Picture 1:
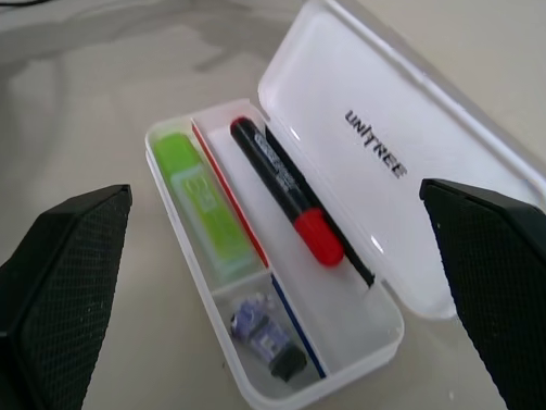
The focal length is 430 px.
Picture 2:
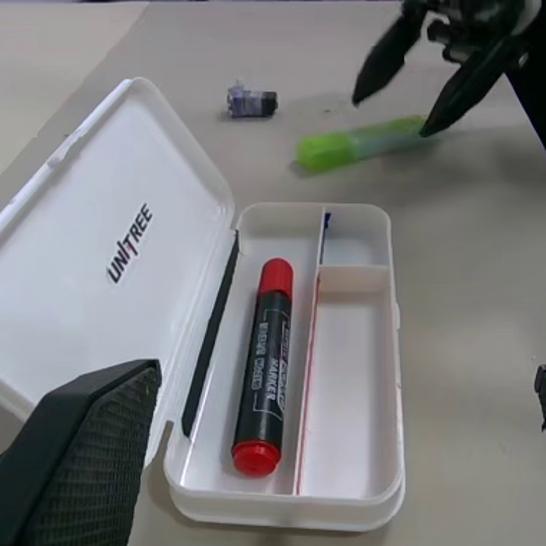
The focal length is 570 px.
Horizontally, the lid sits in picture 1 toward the right.
